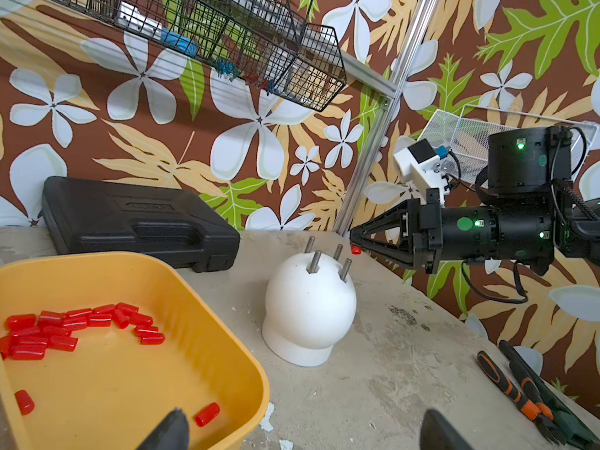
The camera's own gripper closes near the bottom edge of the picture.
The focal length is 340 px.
Operator: Which way is the yellow tub @ (104, 391) from the gripper, left or right?
Robot: left
Operator: Give the lateral move that would center the gripper on the black case @ (160, 223). Report lengths in cm. Roughly is fine. Leave out the unit. Positive means right.
Robot: -21
Operator: What's the distance from my viewpoint to the black case @ (160, 223)? Report lengths in cm. Roughly is fine. Leave out the unit.
Robot: 48
Operator: How much further along its pointing direction must the tool tip go to reach the level of the yellow tub @ (104, 391)? Report lengths in cm. Roughly is fine. Leave out the unit.
Robot: 14
